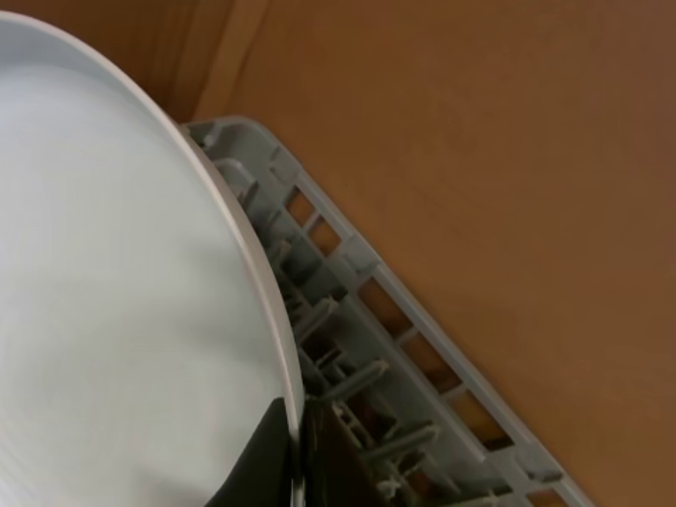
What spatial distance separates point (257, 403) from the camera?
0.09 m

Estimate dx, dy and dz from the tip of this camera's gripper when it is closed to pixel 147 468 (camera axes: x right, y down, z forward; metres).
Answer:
(-0.038, 0.017, 0.012)

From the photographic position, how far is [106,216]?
0.10 metres

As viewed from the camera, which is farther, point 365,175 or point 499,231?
point 365,175

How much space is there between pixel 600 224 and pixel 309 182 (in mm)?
198

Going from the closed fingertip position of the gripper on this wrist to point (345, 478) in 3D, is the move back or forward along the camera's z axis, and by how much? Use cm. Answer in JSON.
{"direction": "back", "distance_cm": 3.3}

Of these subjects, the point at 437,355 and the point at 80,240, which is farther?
the point at 437,355

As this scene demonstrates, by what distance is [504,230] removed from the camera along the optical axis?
0.950ft

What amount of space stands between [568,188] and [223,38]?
0.27 m

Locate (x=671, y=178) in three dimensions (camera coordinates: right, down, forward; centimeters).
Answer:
(16.0, -3.6, 23.3)

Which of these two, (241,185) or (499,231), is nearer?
(499,231)

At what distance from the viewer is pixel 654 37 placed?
0.22m

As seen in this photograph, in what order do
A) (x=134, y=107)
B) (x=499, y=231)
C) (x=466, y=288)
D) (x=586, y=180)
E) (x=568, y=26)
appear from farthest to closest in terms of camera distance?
(x=466, y=288), (x=499, y=231), (x=586, y=180), (x=568, y=26), (x=134, y=107)

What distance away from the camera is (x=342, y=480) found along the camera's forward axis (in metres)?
0.06

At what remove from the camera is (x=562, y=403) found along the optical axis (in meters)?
0.31

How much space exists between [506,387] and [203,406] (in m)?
0.28

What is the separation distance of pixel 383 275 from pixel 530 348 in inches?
4.29

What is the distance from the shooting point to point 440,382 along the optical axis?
0.35m

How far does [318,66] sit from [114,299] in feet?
0.88

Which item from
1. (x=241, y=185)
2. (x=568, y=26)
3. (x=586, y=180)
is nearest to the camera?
(x=568, y=26)

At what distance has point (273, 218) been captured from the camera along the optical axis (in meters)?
0.38

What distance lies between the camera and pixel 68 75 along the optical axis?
3.51 inches

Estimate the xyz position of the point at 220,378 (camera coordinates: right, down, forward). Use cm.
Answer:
(-2.5, 2.6, 9.4)

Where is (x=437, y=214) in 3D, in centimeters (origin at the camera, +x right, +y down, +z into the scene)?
(6.5, -2.6, 31.3)

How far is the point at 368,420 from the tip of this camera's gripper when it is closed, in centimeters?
28.5

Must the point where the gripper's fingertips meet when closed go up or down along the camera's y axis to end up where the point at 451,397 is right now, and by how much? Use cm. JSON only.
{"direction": "down", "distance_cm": 7.2}

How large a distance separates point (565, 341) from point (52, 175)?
0.29 metres
